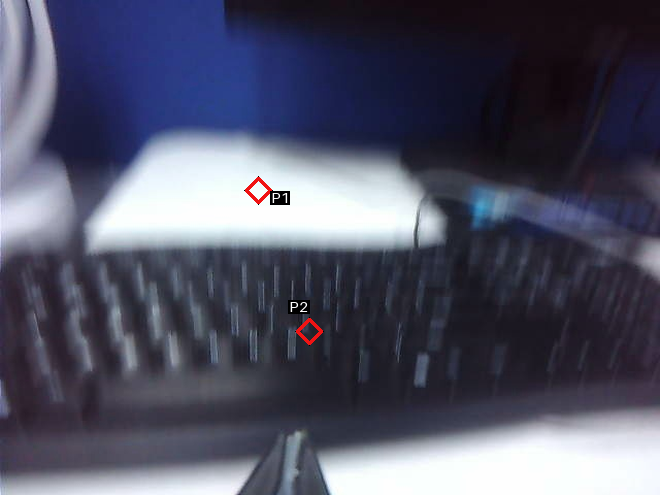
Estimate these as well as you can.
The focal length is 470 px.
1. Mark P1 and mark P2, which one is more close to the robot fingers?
mark P2
